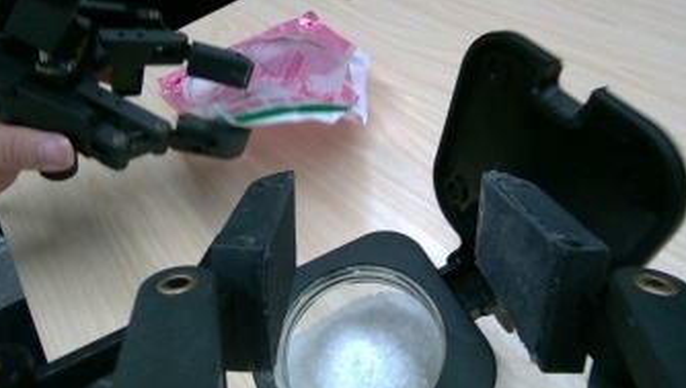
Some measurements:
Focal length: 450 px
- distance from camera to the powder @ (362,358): 15.7 cm
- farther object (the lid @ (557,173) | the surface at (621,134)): the lid @ (557,173)
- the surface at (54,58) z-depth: 21.4 cm
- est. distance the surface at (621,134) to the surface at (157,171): 32.0 cm
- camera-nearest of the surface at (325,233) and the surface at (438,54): the surface at (325,233)
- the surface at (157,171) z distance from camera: 34.3 cm
